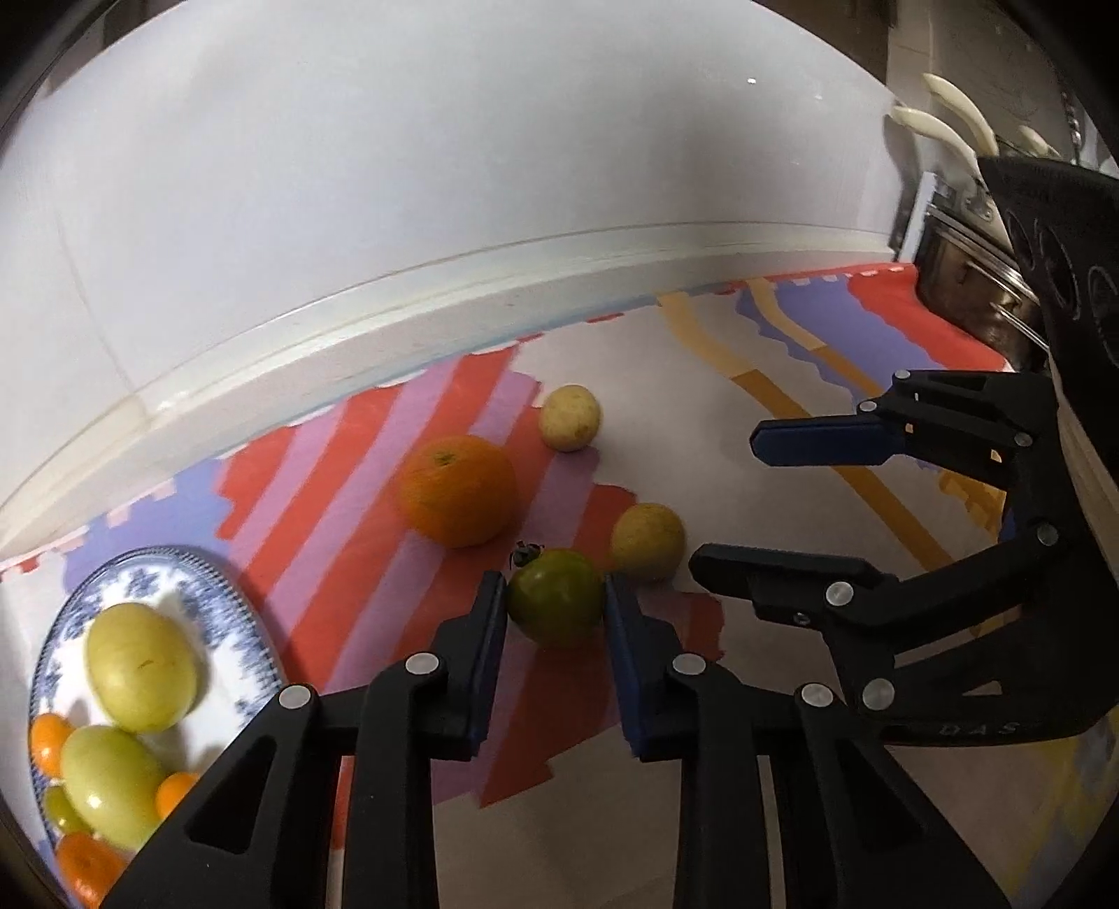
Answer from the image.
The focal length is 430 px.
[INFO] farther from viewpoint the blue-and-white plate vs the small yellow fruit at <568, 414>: small yellow fruit
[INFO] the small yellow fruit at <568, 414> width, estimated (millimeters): 26
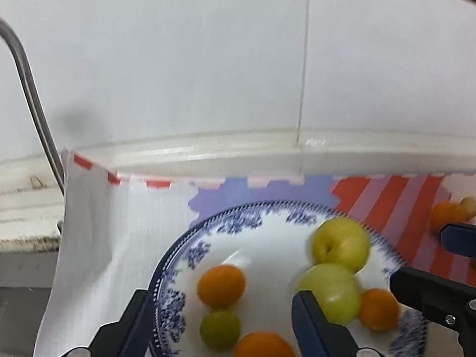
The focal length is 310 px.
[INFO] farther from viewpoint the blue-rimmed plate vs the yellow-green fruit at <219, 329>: blue-rimmed plate
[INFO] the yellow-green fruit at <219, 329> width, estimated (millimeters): 28
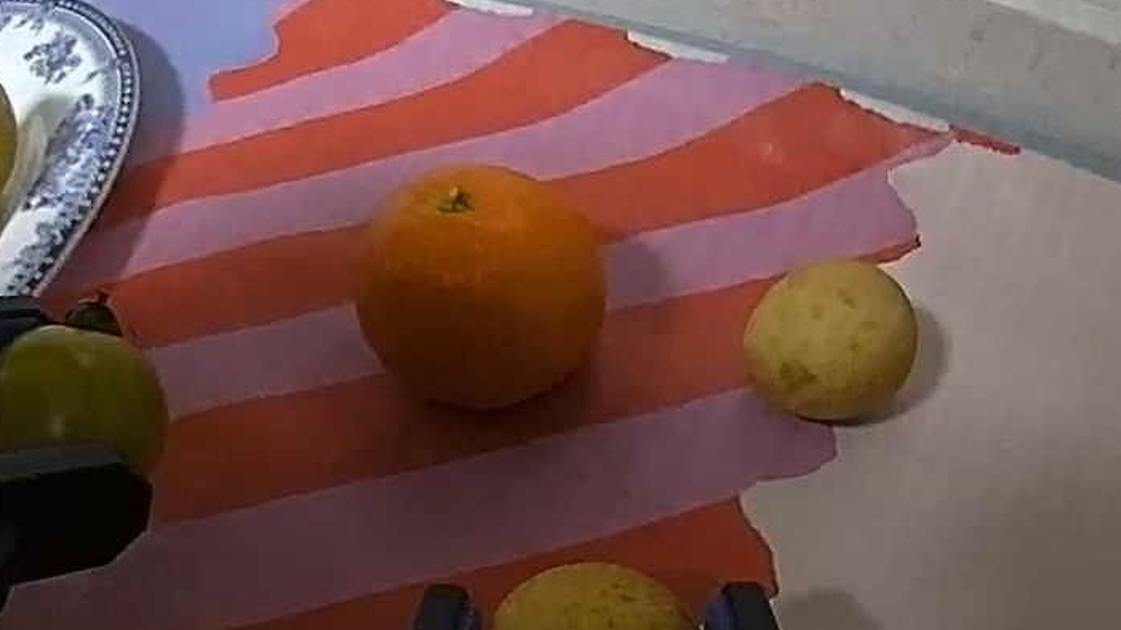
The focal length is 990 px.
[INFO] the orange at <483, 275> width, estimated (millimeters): 40
